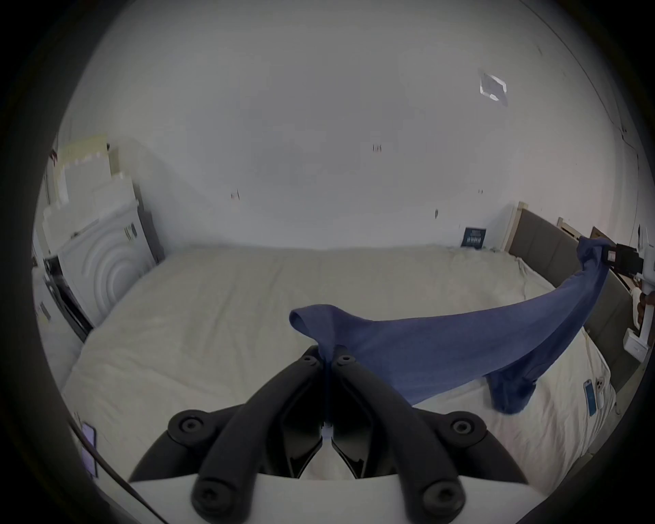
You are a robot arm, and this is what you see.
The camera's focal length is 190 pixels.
1. Estimate how far pixel (380, 108) lies from pixel (194, 250) in the physical scene. A rough figure will do. Tell me briefly.
Around 111 cm, point to point.
2. does pixel (257, 204) sit further than 65 cm away from the lens
True or false?
True.
3. How far away does pixel (327, 406) sit from the point where this was shot? A rough figure will do. Answer in a sentence.
Pixel (327, 406) sits about 8 cm away.
4. What distance separates pixel (215, 176) from the camera? A rough figure will do. Tell me briefly.
Approximately 76 cm.
5. How far away from the viewer does pixel (281, 192) sit? A rough figure will do. Tell me briefly.
81 cm.
